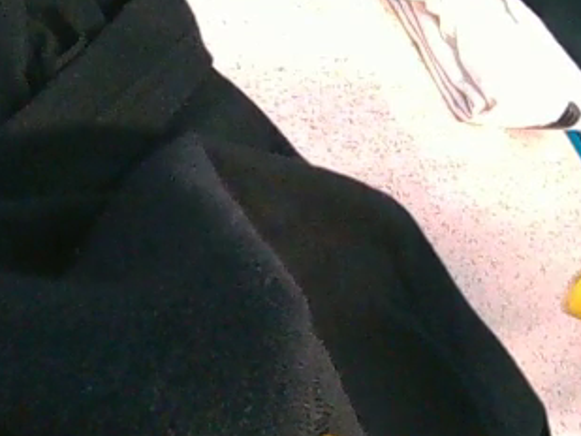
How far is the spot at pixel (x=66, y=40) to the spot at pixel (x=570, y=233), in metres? 0.458
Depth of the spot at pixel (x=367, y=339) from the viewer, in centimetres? 34.3
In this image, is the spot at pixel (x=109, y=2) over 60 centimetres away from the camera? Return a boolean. False
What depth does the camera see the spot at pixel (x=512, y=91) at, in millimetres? 594
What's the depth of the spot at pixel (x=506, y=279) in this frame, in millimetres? 514
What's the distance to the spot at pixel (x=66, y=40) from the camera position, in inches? 12.7
